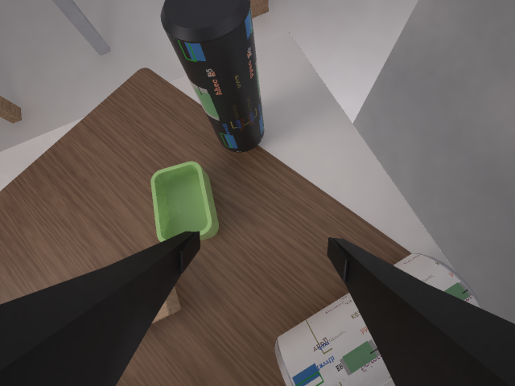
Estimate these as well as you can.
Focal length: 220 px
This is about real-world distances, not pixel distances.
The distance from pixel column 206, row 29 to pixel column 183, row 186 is 15 cm.
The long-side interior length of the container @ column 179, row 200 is 7 cm.
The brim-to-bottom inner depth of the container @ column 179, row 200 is 2 cm.
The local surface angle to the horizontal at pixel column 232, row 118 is 90 degrees.
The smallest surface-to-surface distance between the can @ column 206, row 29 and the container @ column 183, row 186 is 3 cm.
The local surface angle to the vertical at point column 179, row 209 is 90 degrees.
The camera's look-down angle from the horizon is 72 degrees.
